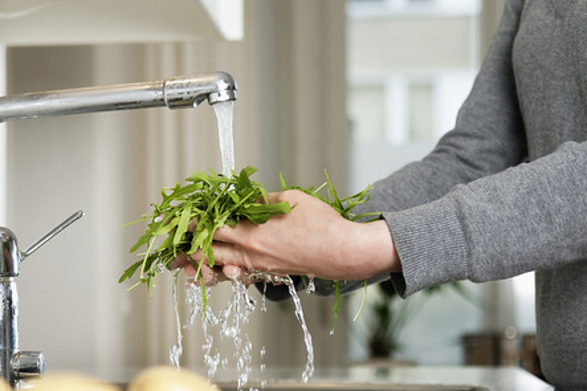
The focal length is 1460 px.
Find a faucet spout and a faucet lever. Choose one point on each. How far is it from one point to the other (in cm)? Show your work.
Faucet spout: pixel (27, 111), depth: about 131.8 cm
Faucet lever: pixel (52, 233), depth: about 138.1 cm
Difference in the image plane: about 11.0 cm
Depth difference = 138.1 - 131.8 = 6.3 cm
Distance = sqrt(difference in the image plane^2 + depth difference^2) = sqrt(11.0^2 + 6.3^2) = 12.7 cm
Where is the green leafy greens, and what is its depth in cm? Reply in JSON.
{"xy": [212, 215], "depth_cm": 119.9}
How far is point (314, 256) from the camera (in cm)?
118.4
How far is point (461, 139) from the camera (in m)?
1.633
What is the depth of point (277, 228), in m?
1.189
